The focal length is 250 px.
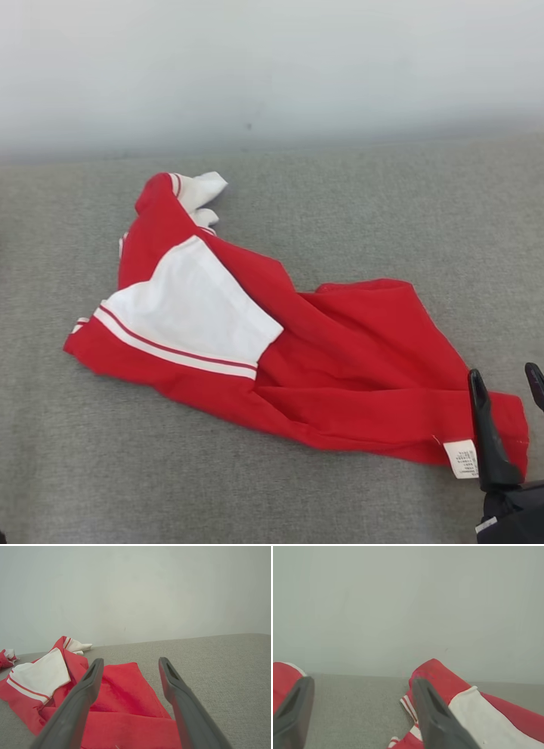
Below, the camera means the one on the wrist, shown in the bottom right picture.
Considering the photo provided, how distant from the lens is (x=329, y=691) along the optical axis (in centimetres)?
38.1

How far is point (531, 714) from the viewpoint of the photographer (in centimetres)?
33.3

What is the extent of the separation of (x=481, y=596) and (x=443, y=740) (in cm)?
62.0

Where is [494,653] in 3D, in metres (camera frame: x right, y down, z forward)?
(0.223, 0.018, 0.723)

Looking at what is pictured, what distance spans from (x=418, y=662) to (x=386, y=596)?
19.2cm

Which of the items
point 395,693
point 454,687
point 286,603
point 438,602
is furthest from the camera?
point 438,602

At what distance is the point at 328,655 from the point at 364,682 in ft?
0.72

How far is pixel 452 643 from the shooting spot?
0.69 m

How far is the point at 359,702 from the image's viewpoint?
369 mm

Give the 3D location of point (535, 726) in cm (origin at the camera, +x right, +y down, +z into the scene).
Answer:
(15.2, 9.5, 32.2)

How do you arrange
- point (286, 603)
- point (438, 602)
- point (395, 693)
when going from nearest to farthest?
point (395, 693) → point (286, 603) → point (438, 602)

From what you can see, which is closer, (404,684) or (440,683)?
(440,683)

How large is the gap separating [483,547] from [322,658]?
45.6 centimetres

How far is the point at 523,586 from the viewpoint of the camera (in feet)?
2.24

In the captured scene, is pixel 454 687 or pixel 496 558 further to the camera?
pixel 496 558

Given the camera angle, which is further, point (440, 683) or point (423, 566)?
point (423, 566)

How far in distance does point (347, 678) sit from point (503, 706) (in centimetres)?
25.3

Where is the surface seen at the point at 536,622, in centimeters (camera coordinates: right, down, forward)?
(32.3, -6.1, 72.3)

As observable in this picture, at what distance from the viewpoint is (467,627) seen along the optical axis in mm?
681

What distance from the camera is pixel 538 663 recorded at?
0.77 metres

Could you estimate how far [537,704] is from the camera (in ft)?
1.53

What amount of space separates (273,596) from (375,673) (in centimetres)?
31.6

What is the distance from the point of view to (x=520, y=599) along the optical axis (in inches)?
27.26
